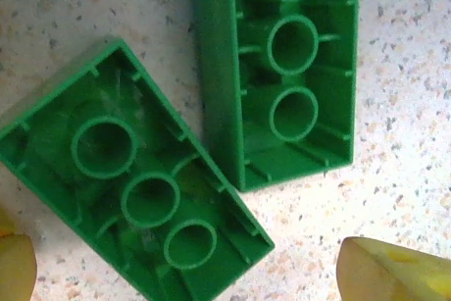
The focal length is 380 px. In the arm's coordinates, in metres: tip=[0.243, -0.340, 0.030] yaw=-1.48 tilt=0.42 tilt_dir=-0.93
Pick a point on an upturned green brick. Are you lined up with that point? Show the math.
Upturned green brick: pixel (131, 196)
Spot straight below the gripper: (184, 257)
Error right in the image ≈ -0.011 m
Error up in the image ≈ 0.017 m
Image right, in the arm's axes = (cos(yaw), sin(yaw)) = (cos(-1.48), sin(-1.48)) = (0.091, -0.996)
Image up, in the arm's axes = (-sin(yaw), cos(yaw)) = (0.996, 0.091)
Move = error right × image right + error up × image up = -0.011 × (0.091, -0.996) + 0.017 × (0.996, 0.091) = (0.016, 0.013) m
Target = tip + move = (0.243, -0.340) + (0.016, 0.013) = (0.259, -0.327) m
Length of the move = √(0.016² + 0.013²) = 0.021 m
Lined up (within 0.02 m)? 0.021 ≥ 0.02, so no
